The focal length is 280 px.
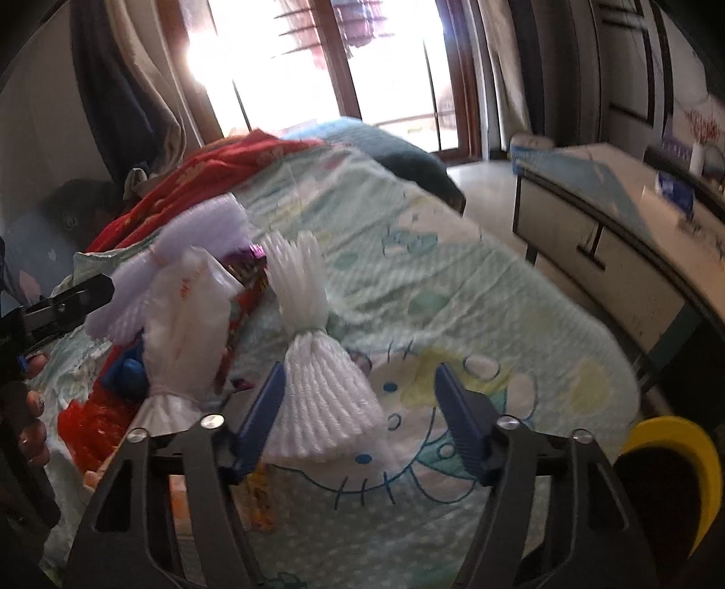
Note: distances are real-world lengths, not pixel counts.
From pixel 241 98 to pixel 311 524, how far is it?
5.797 ft

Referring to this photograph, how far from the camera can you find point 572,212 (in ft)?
1.773

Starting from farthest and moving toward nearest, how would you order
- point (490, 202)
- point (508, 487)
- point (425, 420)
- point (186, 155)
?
point (490, 202) > point (186, 155) > point (425, 420) > point (508, 487)

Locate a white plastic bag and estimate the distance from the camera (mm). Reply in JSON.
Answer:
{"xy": [186, 326], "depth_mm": 129}

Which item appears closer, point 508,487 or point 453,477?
point 508,487

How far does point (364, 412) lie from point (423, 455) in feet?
0.131

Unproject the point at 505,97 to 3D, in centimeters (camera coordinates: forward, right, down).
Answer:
(123.4, 91.2, -126.1)

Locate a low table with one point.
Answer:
(635, 236)

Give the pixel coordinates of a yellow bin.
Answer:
[671,476]

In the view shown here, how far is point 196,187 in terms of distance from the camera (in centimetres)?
42.3

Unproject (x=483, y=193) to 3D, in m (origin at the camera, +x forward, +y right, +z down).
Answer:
(1.418, 0.712, -0.604)

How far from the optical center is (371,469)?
0.363ft

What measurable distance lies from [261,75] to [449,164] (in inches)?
54.53

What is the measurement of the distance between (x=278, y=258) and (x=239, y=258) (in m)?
0.065

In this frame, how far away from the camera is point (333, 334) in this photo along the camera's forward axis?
16.7cm

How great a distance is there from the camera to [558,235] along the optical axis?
0.633 meters

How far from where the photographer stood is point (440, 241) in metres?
0.213

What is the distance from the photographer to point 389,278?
7.79 inches

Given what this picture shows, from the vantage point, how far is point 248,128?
130.3 cm

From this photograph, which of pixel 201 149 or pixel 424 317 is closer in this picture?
pixel 424 317
